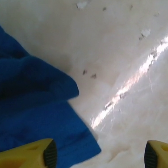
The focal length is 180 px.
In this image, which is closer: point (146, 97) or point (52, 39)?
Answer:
point (52, 39)
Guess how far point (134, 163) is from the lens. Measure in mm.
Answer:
180
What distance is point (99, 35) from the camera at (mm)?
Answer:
136
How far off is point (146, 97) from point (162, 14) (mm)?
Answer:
71
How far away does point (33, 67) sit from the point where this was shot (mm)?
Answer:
126
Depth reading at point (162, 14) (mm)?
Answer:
134
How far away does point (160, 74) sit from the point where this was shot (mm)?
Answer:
150
